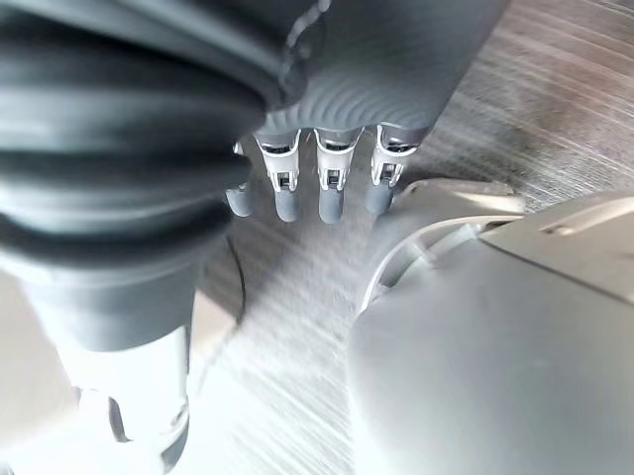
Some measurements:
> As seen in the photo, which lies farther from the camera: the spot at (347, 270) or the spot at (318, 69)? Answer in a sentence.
It's the spot at (347, 270).
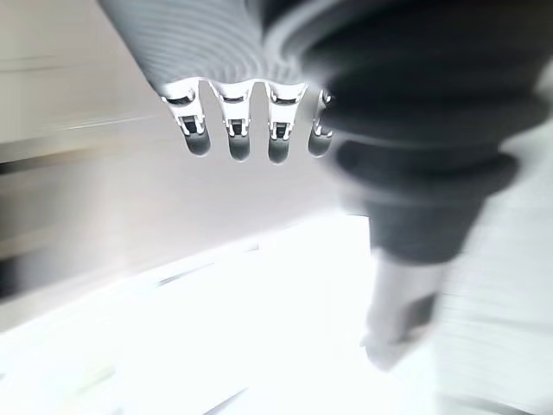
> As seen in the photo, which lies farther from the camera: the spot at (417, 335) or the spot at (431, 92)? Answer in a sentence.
It's the spot at (417, 335).
